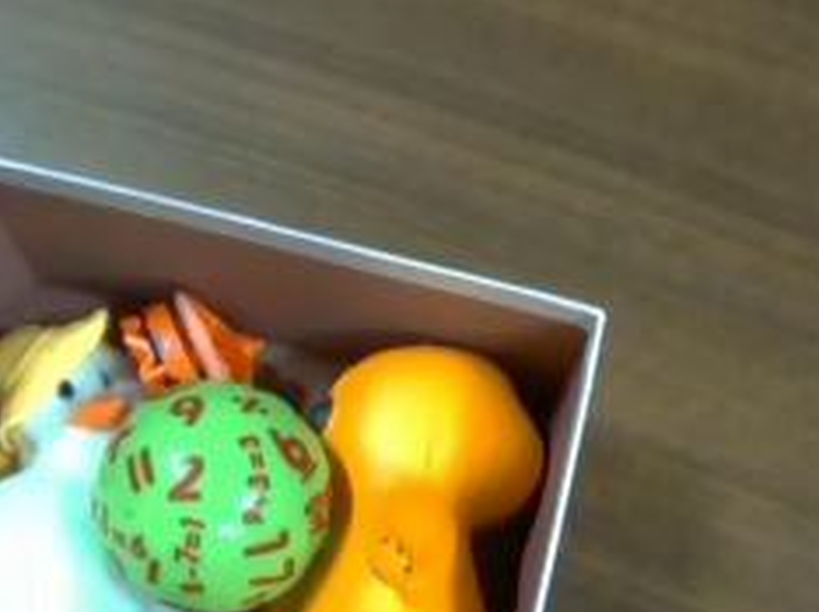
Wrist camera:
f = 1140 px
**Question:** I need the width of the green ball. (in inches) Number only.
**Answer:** 2.4

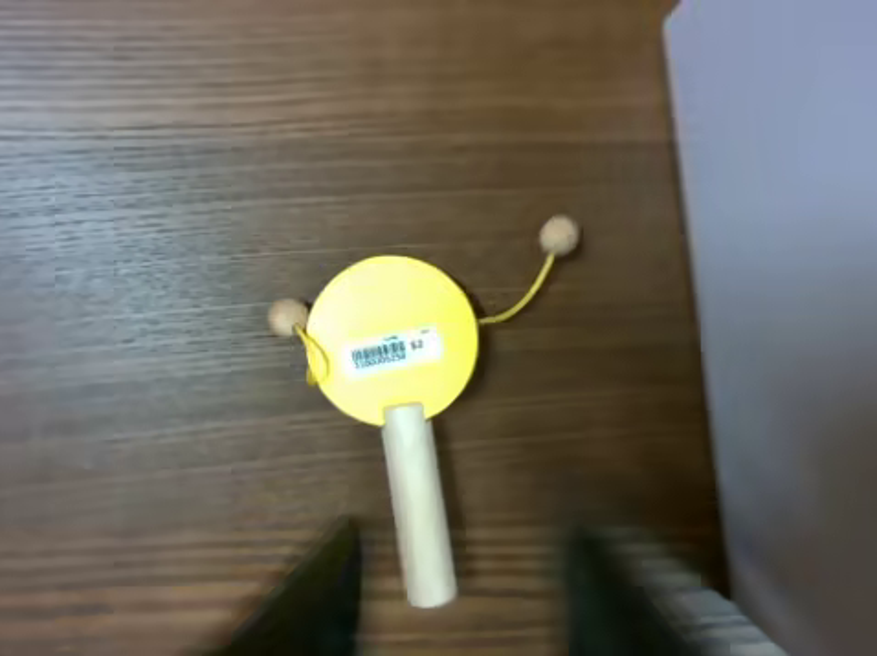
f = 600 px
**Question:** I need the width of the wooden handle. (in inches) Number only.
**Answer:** 0.6

